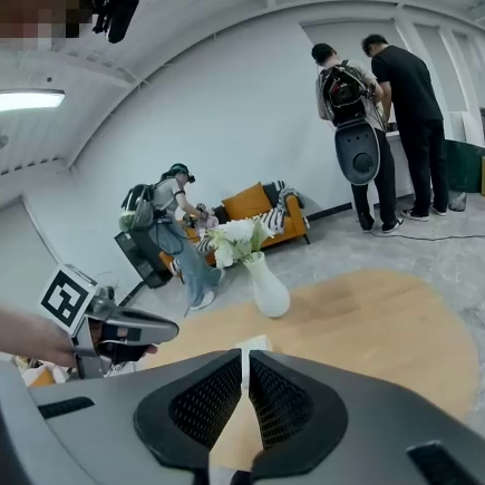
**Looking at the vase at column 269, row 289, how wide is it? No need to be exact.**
About 8 cm

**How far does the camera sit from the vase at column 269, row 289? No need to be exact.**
About 45 cm

